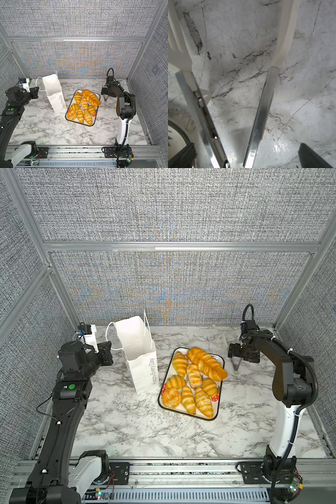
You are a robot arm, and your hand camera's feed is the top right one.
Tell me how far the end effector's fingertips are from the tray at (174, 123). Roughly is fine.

9cm

